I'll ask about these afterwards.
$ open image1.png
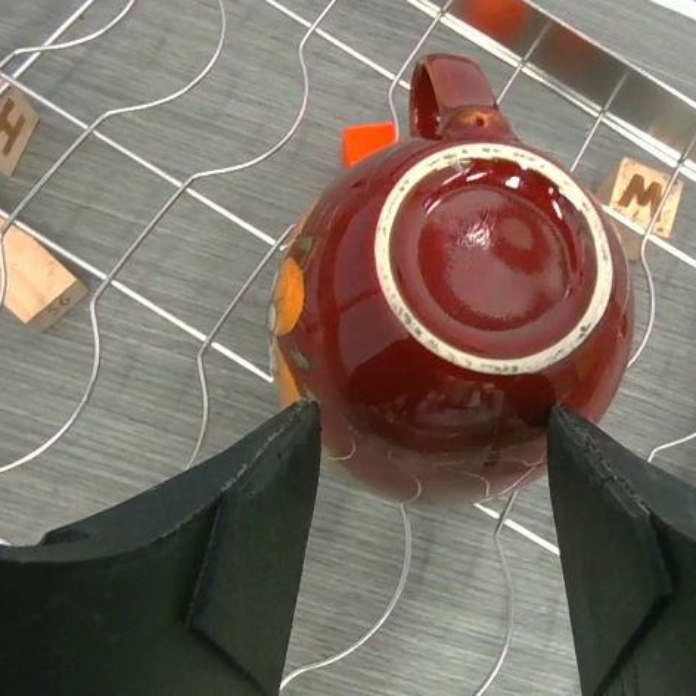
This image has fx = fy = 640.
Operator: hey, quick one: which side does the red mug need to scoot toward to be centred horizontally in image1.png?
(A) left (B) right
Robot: A
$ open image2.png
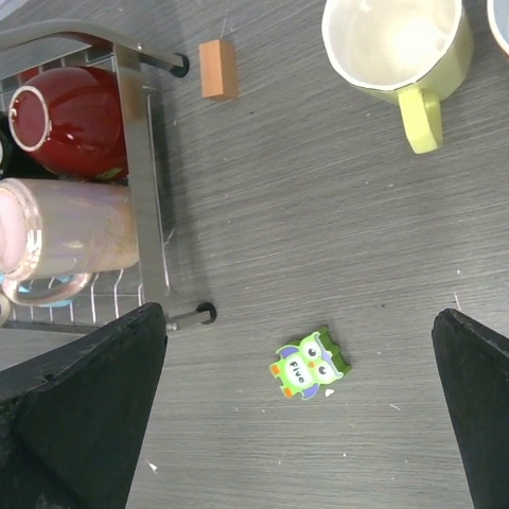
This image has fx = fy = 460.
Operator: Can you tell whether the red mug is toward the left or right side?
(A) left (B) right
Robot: A
